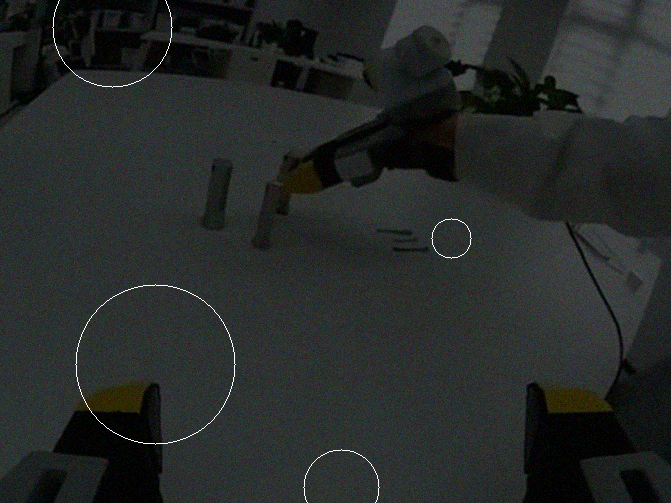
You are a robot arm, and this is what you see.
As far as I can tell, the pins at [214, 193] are 29.3 cm from the camera.
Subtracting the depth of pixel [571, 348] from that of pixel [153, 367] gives -14.9 cm.
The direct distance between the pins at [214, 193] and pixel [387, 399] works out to 22.3 cm.
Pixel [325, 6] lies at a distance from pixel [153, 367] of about 586.5 cm.
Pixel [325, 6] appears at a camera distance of 449.1 cm.
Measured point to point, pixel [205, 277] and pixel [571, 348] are 39.8 cm apart.
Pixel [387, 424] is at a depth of 19.8 cm.
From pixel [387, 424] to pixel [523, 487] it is 11.5 cm.
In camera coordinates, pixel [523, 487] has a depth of 17.0 cm.
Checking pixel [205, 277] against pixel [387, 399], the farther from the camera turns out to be pixel [205, 277].
